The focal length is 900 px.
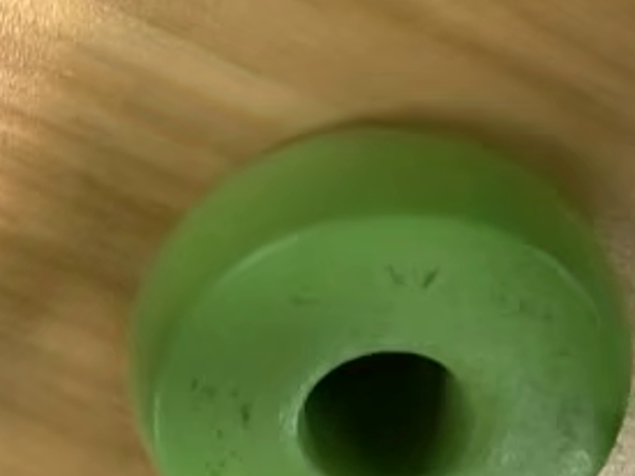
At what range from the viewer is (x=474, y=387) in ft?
0.295

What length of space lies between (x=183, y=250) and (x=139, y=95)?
17mm

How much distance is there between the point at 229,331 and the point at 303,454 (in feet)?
0.054

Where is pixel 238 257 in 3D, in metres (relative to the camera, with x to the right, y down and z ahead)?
(-0.007, 0.002, 0.083)

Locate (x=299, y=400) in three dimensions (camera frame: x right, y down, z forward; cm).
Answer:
(-0.2, 1.6, 9.0)

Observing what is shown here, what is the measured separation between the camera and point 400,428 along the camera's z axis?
99mm

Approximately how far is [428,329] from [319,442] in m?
0.019

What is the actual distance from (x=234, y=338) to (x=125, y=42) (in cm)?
3.3

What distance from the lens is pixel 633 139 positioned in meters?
0.100

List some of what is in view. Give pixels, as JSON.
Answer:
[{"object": "light green ring", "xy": [382, 287]}]

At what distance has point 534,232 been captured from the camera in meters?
0.086

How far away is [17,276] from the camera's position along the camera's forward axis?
104mm

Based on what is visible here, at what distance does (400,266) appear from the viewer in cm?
8.3

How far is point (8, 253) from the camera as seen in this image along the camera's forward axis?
0.102 m

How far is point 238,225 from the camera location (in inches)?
3.43
